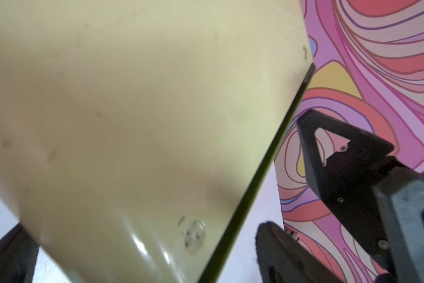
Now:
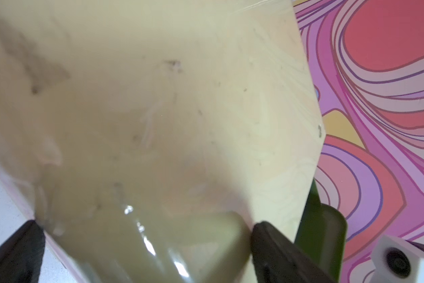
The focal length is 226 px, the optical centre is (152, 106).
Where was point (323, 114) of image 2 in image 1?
[320, 67]
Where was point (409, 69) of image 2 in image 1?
[409, 11]
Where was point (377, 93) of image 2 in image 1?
[375, 39]
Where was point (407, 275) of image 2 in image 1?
hidden
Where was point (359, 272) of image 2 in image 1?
hidden
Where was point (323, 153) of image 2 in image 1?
[319, 107]
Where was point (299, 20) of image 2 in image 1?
out of view
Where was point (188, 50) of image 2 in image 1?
out of view
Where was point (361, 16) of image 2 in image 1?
out of view
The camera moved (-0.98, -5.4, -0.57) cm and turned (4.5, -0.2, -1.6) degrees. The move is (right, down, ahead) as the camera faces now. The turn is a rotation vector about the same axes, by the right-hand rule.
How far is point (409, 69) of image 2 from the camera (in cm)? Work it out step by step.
Match in image 1: (409, 11)
Lens distortion: small, but non-square pixels can throw off triangulation
Estimated depth: about 45.0 cm
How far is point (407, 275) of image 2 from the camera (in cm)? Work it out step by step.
Match in image 1: hidden, so can't triangulate
Estimated depth: about 19.8 cm
